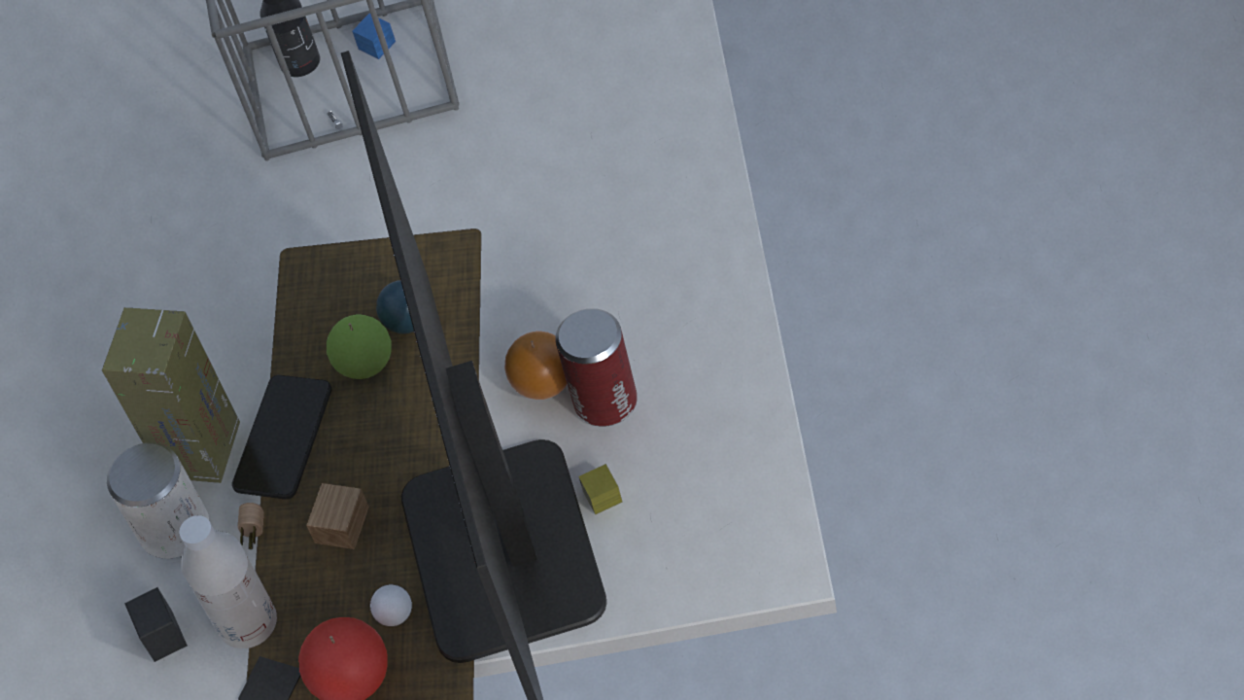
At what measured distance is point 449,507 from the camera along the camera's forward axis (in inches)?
93.82

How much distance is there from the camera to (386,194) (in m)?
2.060

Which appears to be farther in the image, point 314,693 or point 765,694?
point 765,694

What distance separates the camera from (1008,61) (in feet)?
12.343

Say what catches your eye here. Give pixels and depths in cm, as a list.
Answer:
- ball (391,605): 229.6 cm
- can (154,497): 232.0 cm

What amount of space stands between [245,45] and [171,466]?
64.8 cm

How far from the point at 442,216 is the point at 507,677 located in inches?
34.75

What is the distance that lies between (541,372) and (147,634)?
465 millimetres

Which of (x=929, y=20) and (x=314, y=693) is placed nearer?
(x=314, y=693)

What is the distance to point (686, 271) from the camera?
2.522m

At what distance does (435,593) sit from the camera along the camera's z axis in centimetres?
232.8

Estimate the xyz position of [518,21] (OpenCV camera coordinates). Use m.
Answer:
(-0.120, -0.380, 2.762)

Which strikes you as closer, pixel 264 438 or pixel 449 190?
pixel 264 438

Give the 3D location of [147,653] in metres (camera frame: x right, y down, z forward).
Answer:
(-0.467, 0.299, 2.348)

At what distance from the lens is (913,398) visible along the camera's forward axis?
135.00 inches

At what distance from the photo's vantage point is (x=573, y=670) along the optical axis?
10.682 feet

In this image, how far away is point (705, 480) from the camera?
237.1 cm

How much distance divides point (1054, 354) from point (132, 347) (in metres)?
1.572
